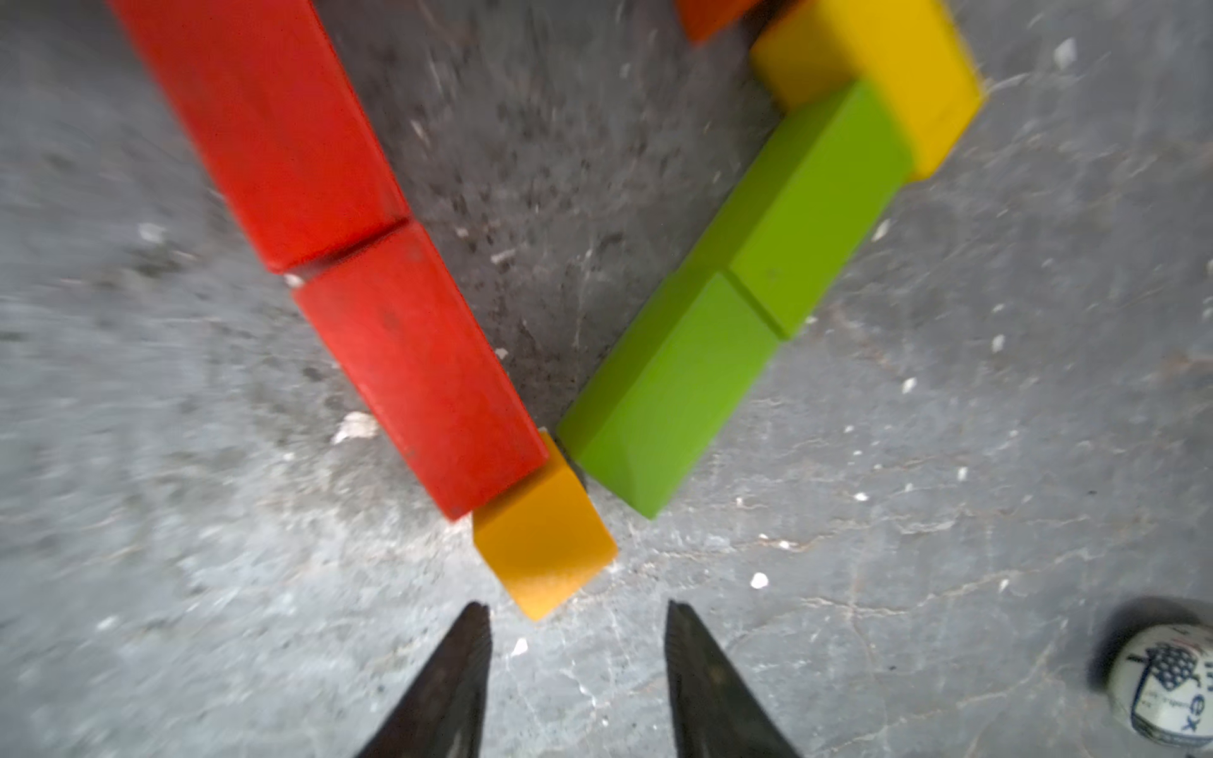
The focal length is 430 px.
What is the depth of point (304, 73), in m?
0.078
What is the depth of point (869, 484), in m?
0.180
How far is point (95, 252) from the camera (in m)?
0.097
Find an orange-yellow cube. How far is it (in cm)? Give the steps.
Pixel: (544, 532)
Endpoints: (510, 488), (582, 586)
Apparent size = sqrt((582 - 510)^2 + (586 - 488)^2) = 122 px
True size ≈ 3.2 cm
Distance from the camera = focal length * true size / apparent size = 430 * 3.2 / 122 = 11.3 cm
